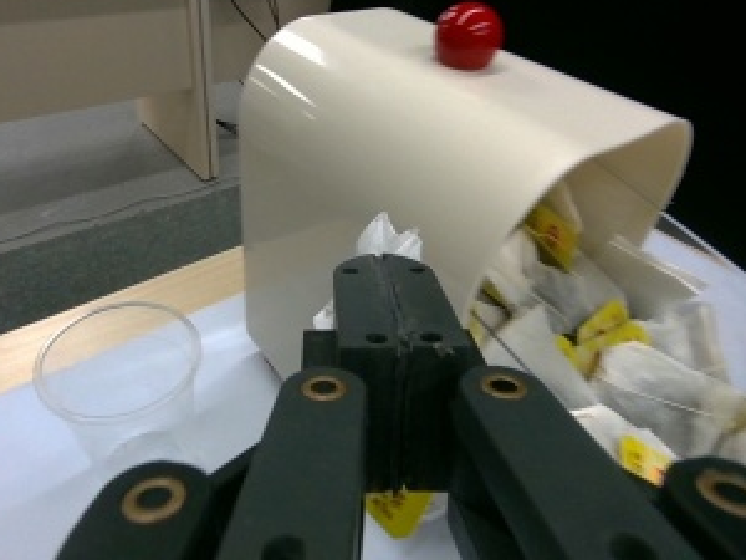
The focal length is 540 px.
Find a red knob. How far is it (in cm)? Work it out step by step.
Pixel: (468, 28)
Edges: (436, 36), (503, 36)
Size in the image = 503 − 436 = 67 px
True size ≈ 2.5 cm
Distance from the camera = focal length × true size / size in the image = 540 × 2.5 / 67 = 20.1 cm
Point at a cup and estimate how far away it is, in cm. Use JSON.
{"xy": [118, 364], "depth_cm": 27.6}
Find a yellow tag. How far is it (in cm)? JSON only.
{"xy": [645, 456], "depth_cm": 19.1}
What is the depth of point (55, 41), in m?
1.349
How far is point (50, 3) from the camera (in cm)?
130.1
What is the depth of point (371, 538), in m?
0.278
